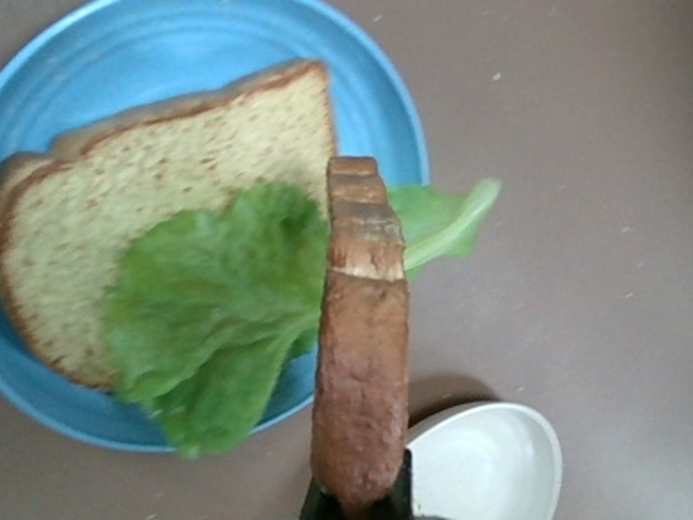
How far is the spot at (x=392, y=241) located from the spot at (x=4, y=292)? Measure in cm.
16.7 cm
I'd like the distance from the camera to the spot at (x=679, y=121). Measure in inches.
18.4 in
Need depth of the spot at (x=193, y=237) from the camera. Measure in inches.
10.4 in
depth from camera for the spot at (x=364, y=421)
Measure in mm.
137 mm
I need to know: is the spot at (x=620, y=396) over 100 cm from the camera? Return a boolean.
false
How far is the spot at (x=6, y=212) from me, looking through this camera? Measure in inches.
9.5 in
